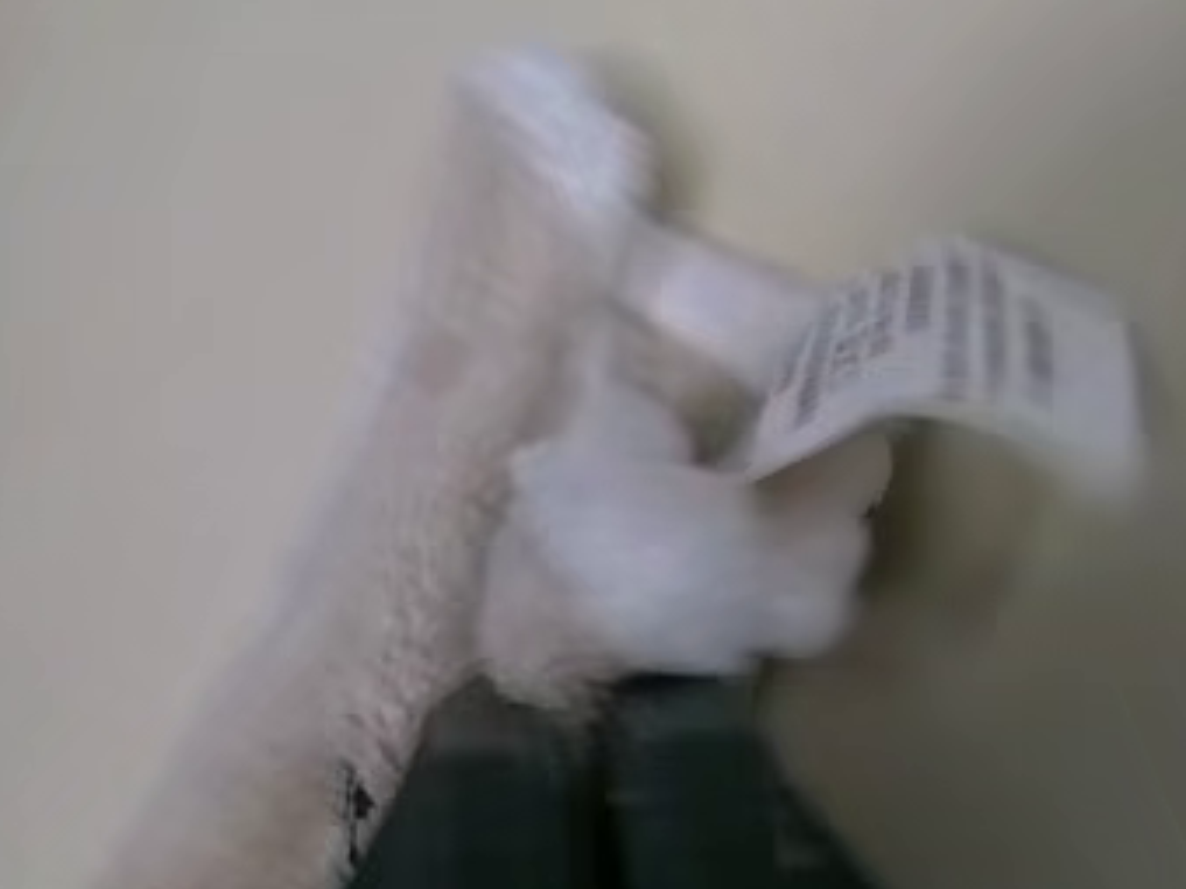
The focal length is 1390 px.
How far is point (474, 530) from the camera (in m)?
0.119
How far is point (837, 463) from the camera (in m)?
0.092
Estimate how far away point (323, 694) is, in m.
0.135
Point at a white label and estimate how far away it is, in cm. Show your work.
Location: (970, 337)
Opposite edges: (797, 355), (1135, 372)
Size in pixels = sqrt((1135 - 797)**2 + (372 - 355)**2) = 338 px
True size ~ 2.1 cm
Distance = focal length * true size / size in pixels = 1390 * 2.1 / 338 = 8.6 cm
